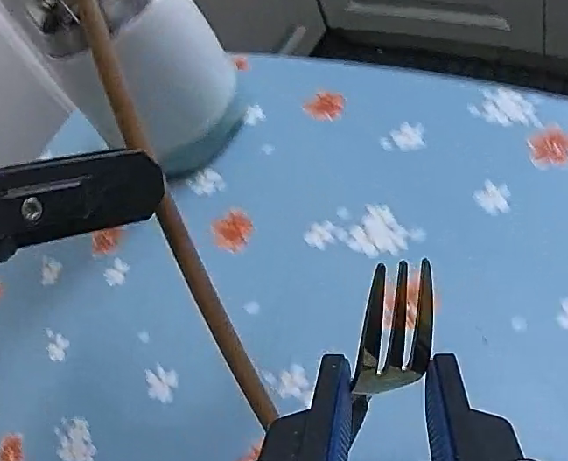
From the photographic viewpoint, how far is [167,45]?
29.8cm

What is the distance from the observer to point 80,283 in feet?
1.147

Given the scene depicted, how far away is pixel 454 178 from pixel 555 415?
0.141 m

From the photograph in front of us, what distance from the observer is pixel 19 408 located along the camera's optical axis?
12.48 inches

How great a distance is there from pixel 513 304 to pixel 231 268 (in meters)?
0.157

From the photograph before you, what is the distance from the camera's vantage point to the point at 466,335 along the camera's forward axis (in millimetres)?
242

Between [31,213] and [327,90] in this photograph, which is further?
[327,90]

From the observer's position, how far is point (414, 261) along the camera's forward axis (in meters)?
0.271

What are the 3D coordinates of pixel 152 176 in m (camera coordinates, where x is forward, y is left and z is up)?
(0.144, 0.036, 0.015)

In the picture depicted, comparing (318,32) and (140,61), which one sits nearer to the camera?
(140,61)

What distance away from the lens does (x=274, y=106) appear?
36.9 centimetres

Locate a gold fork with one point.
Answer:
[396, 329]

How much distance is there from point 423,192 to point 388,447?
0.457 ft

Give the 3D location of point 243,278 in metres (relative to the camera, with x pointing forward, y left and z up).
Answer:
(0.304, 0.023, -0.027)

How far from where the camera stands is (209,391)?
27.6 cm

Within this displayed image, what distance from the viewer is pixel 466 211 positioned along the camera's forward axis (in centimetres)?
27.6

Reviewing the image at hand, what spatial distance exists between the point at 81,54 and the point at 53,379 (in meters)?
0.198

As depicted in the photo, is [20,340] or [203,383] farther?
[20,340]
